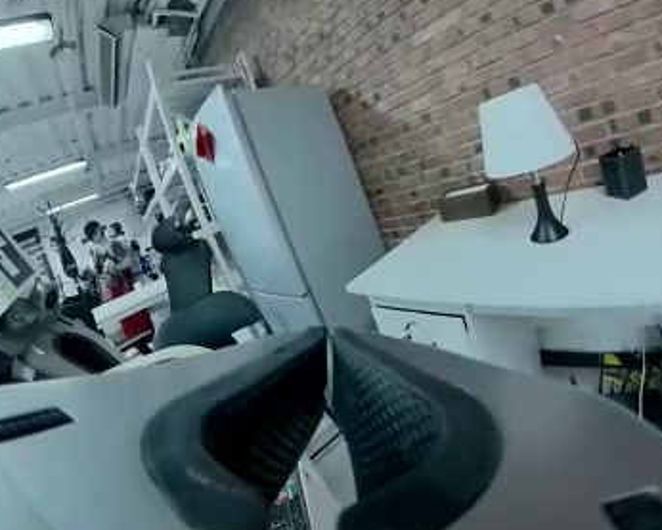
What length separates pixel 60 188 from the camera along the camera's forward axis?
3629 mm

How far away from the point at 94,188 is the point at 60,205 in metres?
0.653

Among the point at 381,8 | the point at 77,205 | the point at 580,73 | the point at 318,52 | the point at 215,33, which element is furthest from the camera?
the point at 77,205

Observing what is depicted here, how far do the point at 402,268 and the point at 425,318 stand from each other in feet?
0.561

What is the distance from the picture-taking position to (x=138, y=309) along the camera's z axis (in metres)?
1.821

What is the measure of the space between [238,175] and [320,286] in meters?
0.543

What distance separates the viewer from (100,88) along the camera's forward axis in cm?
200.5

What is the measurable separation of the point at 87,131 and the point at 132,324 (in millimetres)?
3290

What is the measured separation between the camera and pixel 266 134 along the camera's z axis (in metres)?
1.004

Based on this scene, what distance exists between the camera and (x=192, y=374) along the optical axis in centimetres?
8.1

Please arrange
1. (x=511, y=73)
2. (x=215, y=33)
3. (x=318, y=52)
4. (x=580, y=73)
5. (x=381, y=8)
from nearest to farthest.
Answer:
(x=580, y=73) < (x=511, y=73) < (x=381, y=8) < (x=318, y=52) < (x=215, y=33)

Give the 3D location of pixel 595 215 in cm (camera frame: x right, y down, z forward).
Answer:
(68.8, -8.7, 59.6)

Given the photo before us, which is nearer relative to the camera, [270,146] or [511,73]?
[511,73]

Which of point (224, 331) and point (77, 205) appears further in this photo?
point (77, 205)

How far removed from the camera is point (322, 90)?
1183mm

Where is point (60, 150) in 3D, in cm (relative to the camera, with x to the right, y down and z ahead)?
(-414.1, -146.7, 317.1)

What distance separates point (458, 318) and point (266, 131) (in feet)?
2.968

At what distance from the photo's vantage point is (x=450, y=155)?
1.038 m

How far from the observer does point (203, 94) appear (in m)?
1.500

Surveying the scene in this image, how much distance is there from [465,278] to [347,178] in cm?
79.3

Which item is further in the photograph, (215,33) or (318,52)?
(215,33)

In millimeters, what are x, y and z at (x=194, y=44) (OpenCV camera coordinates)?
(-1172, -1768, 1802)

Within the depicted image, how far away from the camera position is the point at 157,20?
138.9cm
